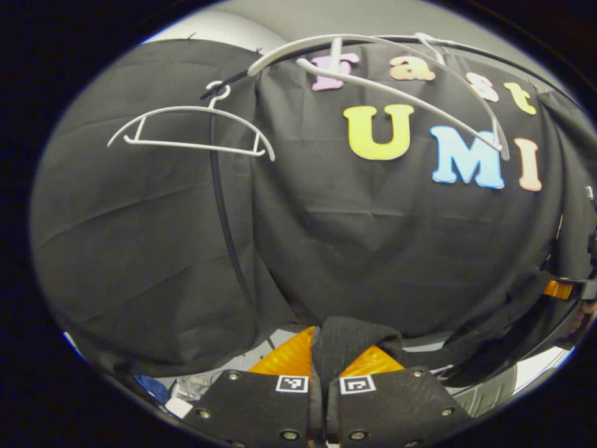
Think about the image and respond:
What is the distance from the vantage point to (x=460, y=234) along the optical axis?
2.133 feet

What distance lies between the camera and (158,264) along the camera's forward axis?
68.0 cm

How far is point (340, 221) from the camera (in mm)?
917

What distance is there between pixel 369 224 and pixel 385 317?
0.654 meters

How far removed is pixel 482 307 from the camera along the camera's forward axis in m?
0.595

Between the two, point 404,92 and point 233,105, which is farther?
point 233,105

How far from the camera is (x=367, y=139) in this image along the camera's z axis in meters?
0.762

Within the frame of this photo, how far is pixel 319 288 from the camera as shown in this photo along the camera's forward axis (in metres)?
1.087

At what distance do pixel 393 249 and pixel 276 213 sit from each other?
2.066ft

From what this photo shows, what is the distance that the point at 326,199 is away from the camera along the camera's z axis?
91.8 centimetres

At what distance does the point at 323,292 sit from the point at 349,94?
1217mm

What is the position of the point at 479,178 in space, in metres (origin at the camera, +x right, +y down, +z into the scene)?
(0.754, -0.232, 0.558)

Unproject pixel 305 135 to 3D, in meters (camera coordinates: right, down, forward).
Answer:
(0.019, -0.489, 0.878)

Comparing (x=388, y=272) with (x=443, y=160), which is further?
(x=388, y=272)

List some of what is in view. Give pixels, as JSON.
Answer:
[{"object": "black rail", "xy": [352, 42]}, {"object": "black knit garment", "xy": [349, 342]}]

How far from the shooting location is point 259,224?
1117 millimetres

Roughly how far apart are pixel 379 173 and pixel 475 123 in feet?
1.867
